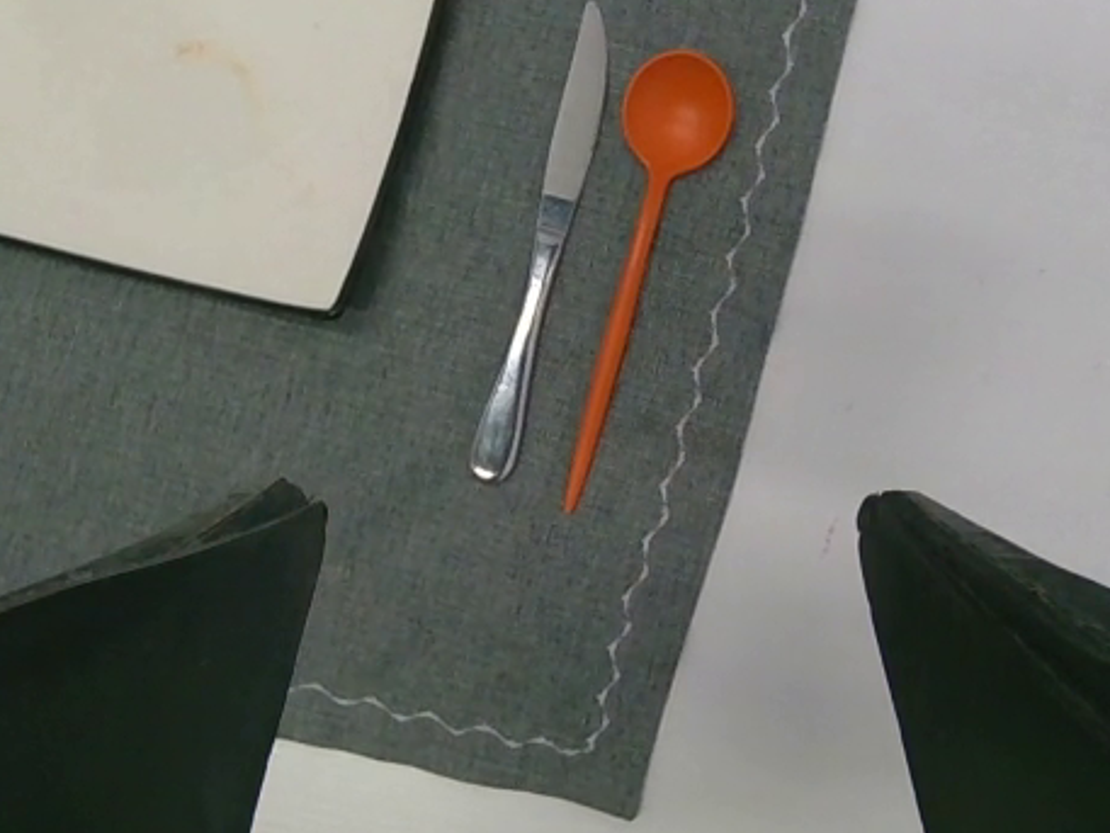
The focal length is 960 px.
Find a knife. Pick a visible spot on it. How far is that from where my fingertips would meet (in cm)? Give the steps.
Where the fingertips would meet: pixel (586, 505), depth: about 14.9 cm
Knife: pixel (499, 435), depth: about 36.0 cm
Forward = object depth - fingertip depth = 36.0 - 14.9 = 21.1 cm
Right of the fingertips: about -3.7 cm
Down from the fingertips: about 0.0 cm
Total distance = sqrt(forward^2 + right^2 + down^2) = sqrt(21.1^2 + (-3.7)^2 + 0.0^2) = 21.4 cm
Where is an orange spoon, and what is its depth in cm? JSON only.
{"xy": [676, 115], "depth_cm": 35.8}
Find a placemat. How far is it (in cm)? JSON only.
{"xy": [44, 406], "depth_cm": 36.1}
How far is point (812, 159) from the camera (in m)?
0.366
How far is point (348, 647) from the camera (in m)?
0.358
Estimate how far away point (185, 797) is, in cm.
10.3
